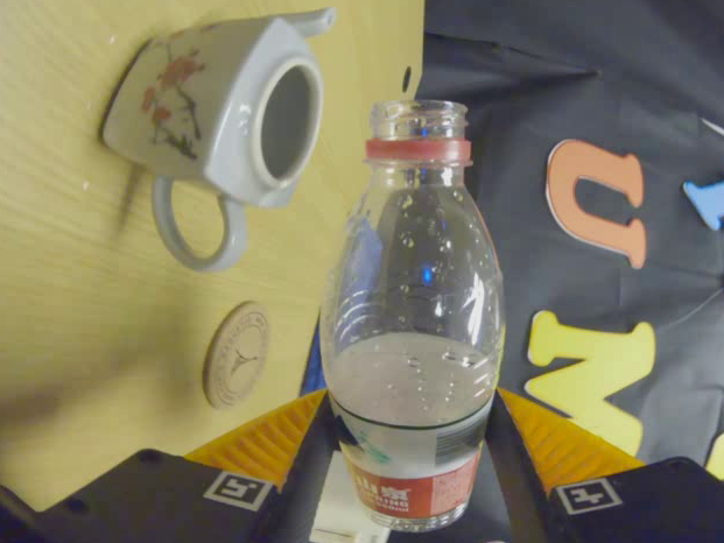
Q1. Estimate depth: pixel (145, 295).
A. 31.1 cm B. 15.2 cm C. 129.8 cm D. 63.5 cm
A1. B

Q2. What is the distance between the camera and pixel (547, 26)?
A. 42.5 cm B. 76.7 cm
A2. B

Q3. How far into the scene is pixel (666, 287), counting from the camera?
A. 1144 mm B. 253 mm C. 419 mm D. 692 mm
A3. D

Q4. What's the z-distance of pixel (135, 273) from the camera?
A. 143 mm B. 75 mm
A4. A

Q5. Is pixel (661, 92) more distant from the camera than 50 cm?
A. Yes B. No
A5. A

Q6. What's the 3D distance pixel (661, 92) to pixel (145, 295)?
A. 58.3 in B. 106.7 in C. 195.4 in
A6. A

